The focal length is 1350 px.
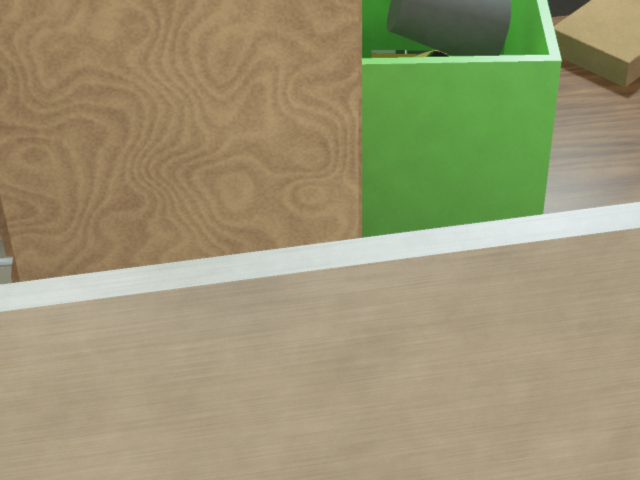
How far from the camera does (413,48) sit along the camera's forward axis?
1.595 meters

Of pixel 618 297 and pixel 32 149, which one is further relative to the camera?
pixel 32 149

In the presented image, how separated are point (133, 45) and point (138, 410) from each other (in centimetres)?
26.4

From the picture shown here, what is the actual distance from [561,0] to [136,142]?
114.1cm

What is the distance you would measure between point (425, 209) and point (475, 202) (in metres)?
0.051

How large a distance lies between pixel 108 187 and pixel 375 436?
0.293 meters

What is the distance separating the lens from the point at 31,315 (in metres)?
0.686

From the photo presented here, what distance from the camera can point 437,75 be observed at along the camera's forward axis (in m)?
1.269

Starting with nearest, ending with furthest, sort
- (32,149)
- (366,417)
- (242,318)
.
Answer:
(242,318), (366,417), (32,149)

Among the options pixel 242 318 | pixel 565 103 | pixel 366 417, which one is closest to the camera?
pixel 242 318

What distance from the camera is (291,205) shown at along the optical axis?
991 mm

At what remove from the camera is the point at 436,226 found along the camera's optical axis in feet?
4.578

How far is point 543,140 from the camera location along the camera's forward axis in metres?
1.321

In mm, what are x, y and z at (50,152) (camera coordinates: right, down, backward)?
(-188, -61, -939)

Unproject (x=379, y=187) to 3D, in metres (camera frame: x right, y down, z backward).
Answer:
(0.060, -0.053, -1.360)

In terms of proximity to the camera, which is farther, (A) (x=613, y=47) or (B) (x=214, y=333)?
(A) (x=613, y=47)

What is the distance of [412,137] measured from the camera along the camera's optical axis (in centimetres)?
131.8

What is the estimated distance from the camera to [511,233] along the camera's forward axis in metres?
0.717

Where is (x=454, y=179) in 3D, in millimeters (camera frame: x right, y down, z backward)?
(135, -61, -1354)

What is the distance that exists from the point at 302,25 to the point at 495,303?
0.255 m

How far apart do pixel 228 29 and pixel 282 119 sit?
0.272 feet

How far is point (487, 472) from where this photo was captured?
0.837 m

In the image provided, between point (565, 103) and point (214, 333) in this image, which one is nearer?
point (214, 333)
